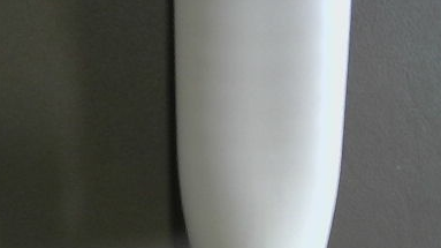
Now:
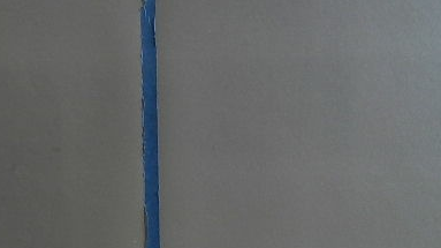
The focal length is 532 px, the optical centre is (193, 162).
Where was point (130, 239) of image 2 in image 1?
out of view
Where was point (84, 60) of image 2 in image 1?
out of view
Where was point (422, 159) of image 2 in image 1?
out of view
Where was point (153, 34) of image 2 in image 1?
out of view
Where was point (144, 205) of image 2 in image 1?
out of view
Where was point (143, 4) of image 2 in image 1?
out of view
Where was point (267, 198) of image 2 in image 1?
out of view
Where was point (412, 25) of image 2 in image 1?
out of view
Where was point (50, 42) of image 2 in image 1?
out of view
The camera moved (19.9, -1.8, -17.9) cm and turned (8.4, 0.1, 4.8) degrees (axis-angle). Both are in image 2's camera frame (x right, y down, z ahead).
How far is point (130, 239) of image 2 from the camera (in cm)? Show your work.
In image 1: out of view, so can't triangulate
Depth by eye: about 35.8 cm
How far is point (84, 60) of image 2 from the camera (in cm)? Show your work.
In image 1: out of view, so can't triangulate
Depth by eye: about 35.5 cm
